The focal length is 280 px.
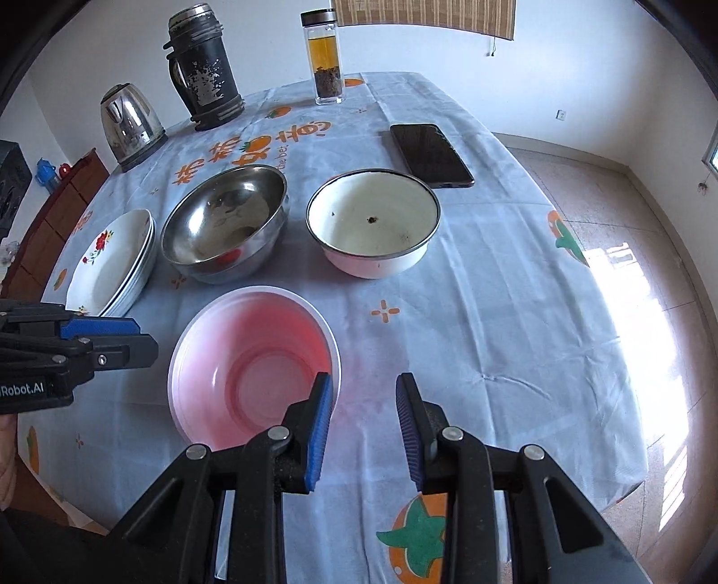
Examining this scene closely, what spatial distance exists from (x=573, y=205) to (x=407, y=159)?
74.58 inches

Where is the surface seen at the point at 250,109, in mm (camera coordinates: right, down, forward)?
(-262, -467, 482)

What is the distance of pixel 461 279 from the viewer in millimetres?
222

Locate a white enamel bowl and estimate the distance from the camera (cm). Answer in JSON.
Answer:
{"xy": [372, 222], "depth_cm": 25.8}

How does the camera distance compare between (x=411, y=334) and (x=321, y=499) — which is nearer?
(x=321, y=499)

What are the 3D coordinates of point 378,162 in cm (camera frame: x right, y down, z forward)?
(2.1, -18.3, 31.1)

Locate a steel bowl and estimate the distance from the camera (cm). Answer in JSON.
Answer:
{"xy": [224, 222], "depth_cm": 24.3}

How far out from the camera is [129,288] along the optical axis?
8.02 inches

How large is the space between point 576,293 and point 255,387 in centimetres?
29.6

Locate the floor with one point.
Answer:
(628,251)

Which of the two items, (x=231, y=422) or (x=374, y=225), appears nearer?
(x=231, y=422)

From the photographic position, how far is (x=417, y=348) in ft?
0.644

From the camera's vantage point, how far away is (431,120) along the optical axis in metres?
0.371

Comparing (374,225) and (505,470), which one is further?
(374,225)

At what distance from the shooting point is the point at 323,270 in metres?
0.235

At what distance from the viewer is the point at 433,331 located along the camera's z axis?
7.95 inches

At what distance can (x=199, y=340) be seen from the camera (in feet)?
0.539

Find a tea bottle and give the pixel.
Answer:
[325,59]

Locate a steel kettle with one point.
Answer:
[130,123]

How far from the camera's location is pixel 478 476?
0.054 m

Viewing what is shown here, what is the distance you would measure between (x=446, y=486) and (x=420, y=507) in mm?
116

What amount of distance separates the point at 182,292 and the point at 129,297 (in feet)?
0.212

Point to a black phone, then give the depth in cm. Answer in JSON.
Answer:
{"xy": [430, 155], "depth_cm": 30.4}
